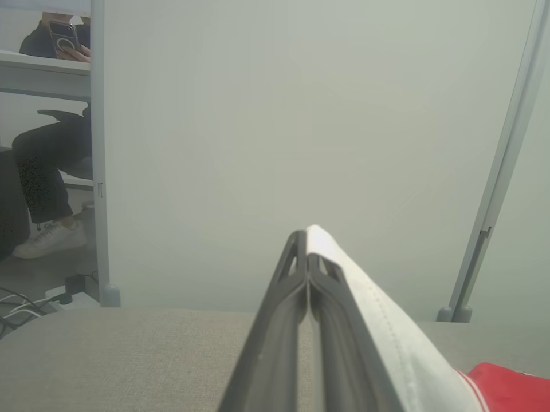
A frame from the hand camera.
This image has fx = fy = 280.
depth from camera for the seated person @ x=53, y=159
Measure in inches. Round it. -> 55 in.
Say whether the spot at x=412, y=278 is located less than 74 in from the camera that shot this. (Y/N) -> Y.
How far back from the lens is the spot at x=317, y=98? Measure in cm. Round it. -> 65 cm.
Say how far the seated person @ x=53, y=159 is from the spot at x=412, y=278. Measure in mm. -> 1602 mm.
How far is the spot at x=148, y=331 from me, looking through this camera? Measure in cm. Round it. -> 42 cm.
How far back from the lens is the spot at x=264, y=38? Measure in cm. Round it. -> 62 cm.
